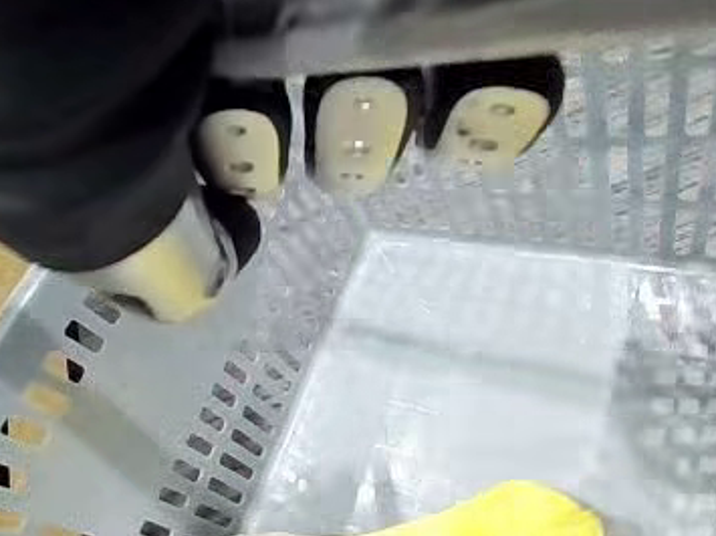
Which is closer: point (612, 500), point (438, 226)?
point (612, 500)

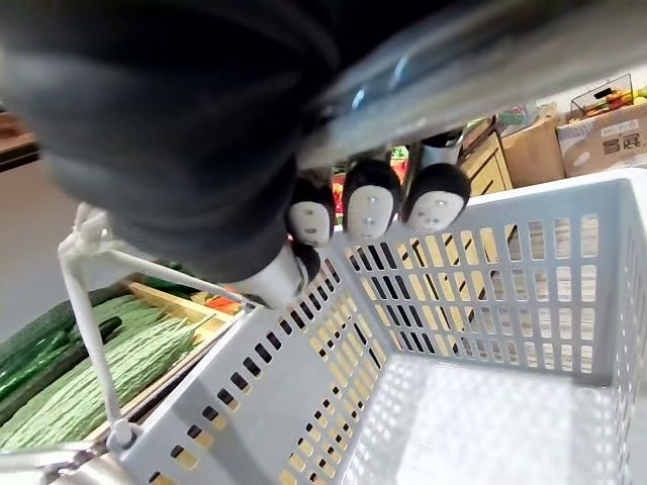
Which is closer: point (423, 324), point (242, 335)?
point (242, 335)

